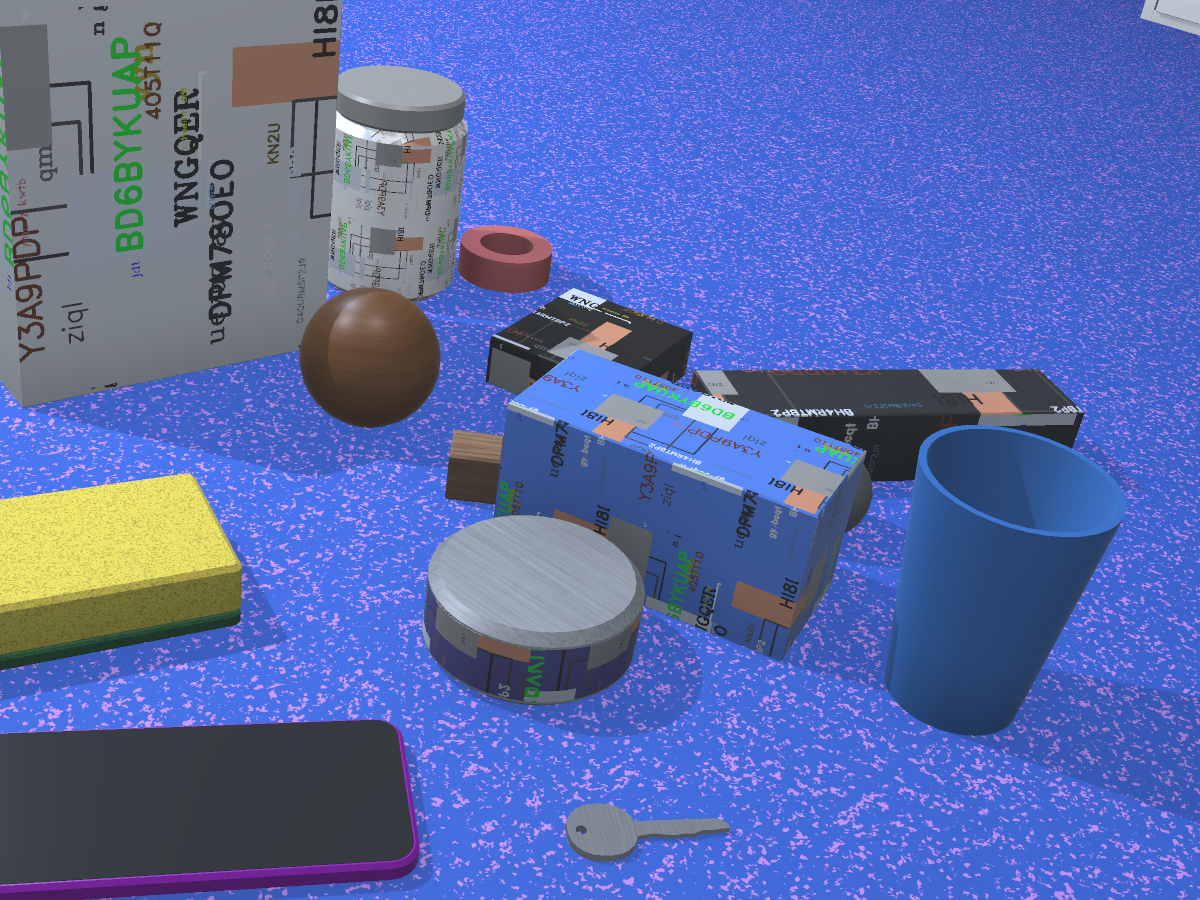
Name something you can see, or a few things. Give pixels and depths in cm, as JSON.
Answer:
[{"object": "can", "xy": [532, 609], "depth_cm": 55.9}]

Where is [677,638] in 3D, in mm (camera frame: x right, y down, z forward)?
(32, 77, 615)

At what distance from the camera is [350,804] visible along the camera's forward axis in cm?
49.8

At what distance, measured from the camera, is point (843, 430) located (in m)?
0.725

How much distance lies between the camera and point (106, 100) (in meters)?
0.648

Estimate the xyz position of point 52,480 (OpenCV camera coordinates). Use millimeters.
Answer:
(-237, 13, 648)

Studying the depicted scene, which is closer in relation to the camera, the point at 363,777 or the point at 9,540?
the point at 363,777

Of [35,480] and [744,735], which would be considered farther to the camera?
[35,480]

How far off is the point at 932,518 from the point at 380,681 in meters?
0.215

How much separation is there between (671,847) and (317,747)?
12.7cm

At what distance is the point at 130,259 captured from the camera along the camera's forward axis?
0.692 meters

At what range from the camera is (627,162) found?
3.607 ft

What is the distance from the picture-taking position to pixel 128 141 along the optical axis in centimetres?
66.3

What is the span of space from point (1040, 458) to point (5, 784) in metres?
0.395

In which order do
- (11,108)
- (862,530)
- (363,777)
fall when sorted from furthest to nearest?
(862,530) > (11,108) > (363,777)

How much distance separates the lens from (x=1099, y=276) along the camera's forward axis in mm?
1037

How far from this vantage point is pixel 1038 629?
0.555 meters

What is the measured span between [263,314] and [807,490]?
1.023 ft
